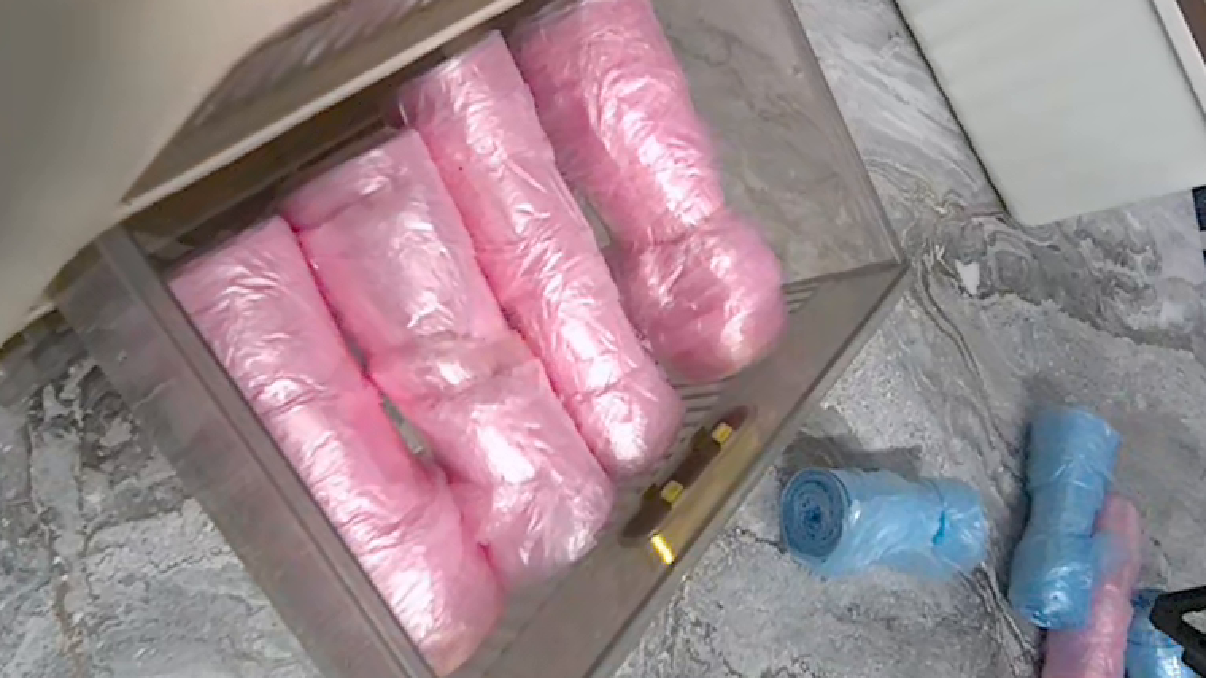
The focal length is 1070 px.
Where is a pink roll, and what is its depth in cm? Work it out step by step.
Location: (253, 300)
Endpoints: (221, 246), (487, 635)
Span in pixels = √((487 - 221)² + (635 - 246)²) = 471 px
Physical span ≈ 9.4 cm
Distance = focal length · physical span / span in pixels = 1070 · 9.4 / 471 = 21.4 cm
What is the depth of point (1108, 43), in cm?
51.1
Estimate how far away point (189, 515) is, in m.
0.309
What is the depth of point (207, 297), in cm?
21.2
